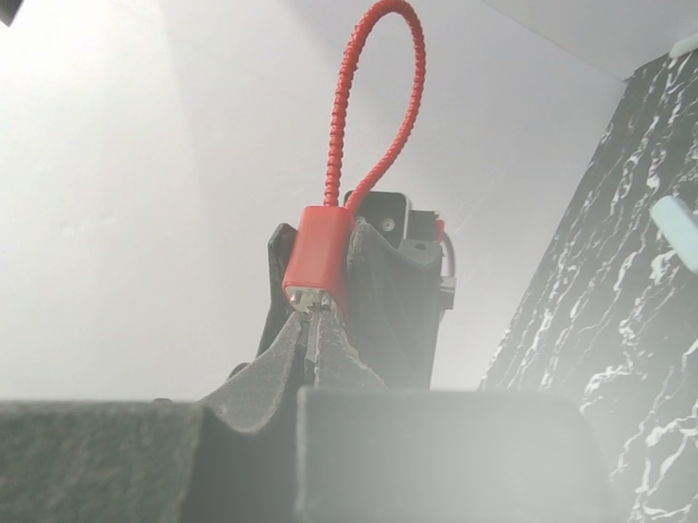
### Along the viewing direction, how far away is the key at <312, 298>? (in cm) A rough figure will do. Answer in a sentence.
The range from the camera to the key at <312, 298> is 15 centimeters.

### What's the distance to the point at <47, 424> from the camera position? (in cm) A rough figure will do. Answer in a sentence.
The point at <47, 424> appears at a camera distance of 3 centimeters.

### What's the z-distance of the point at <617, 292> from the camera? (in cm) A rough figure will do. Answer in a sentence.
From where the picture was taken, the point at <617, 292> is about 57 centimeters away.

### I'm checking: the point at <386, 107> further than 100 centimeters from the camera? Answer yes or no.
No.

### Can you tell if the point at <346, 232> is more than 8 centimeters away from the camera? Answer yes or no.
Yes.

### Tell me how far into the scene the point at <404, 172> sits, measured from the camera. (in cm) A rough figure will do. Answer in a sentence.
The point at <404, 172> is at a depth of 81 centimeters.

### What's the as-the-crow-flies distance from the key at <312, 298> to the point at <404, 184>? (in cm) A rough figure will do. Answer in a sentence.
Going straight from the key at <312, 298> to the point at <404, 184> covers 68 centimeters.

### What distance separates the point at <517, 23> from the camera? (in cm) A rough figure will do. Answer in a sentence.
Looking through the camera, the point at <517, 23> is about 82 centimeters away.

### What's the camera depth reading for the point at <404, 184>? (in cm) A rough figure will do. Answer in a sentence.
The distance from the camera to the point at <404, 184> is 81 centimeters.

